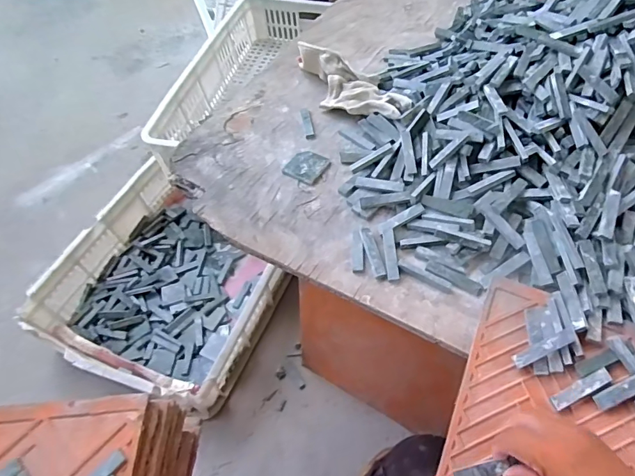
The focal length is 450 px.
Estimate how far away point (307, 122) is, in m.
0.685
